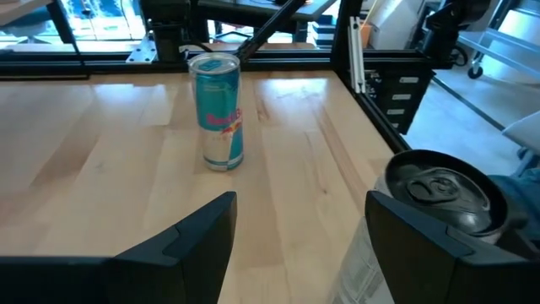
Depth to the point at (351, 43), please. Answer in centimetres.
Maybe 54.1 centimetres.
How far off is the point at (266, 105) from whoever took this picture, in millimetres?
It's roughly 476 millimetres from the lens.
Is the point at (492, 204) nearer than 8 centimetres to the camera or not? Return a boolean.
false
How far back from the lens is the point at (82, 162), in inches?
About 13.7 inches.
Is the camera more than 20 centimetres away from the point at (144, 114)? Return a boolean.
true
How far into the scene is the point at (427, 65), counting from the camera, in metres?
Estimated at 0.615 metres.
